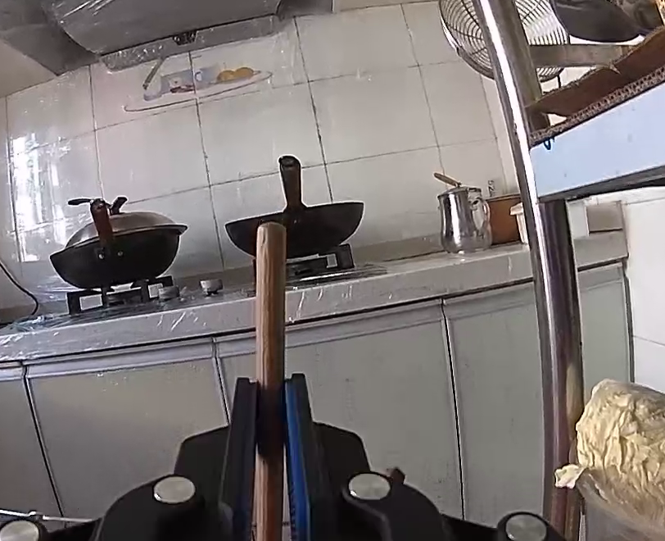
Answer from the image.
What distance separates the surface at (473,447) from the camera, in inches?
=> 33.5 inches.
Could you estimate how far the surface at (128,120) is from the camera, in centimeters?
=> 137.2 centimeters.
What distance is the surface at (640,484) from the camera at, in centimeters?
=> 27.8 centimeters.
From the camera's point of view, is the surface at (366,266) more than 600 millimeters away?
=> Yes.
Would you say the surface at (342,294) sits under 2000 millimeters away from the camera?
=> Yes.
